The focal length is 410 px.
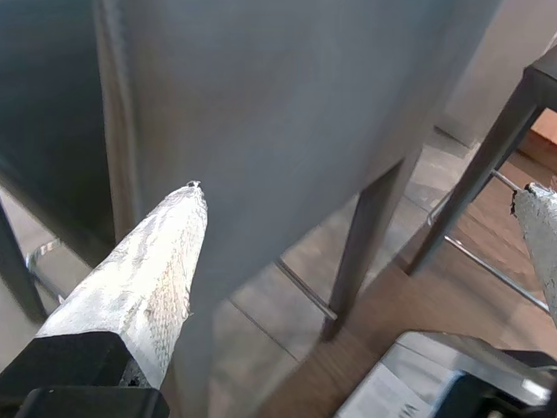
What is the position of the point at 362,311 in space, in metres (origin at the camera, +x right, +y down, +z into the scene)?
(0.198, 0.240, 0.938)

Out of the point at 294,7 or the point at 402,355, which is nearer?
the point at 294,7

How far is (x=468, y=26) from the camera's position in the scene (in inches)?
12.90

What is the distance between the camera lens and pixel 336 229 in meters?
1.10

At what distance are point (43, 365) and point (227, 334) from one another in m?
0.81

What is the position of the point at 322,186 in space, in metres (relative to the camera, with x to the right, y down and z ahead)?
(0.033, -0.017, 0.305)

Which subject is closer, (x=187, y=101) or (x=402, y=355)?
(x=187, y=101)

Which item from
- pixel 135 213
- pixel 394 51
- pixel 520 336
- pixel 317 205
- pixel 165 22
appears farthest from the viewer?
pixel 520 336

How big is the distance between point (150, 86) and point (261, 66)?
48mm

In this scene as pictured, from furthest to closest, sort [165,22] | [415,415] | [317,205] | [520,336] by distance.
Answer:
[520,336] → [415,415] → [317,205] → [165,22]

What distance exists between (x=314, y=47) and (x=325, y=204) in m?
0.17

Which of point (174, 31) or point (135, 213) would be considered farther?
point (135, 213)

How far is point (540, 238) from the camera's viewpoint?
0.11 meters

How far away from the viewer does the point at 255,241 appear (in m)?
0.28

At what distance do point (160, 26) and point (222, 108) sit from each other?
0.04 meters

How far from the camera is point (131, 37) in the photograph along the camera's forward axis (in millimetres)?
132

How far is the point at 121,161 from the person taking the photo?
0.17m

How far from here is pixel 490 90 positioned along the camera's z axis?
118.8 centimetres

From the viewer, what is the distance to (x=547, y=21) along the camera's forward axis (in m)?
1.01

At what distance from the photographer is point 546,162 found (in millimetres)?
1352

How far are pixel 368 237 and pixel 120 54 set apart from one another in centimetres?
48.7

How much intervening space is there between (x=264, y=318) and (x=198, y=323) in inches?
24.03

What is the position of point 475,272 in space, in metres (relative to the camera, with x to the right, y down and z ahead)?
(0.542, 0.174, 1.064)
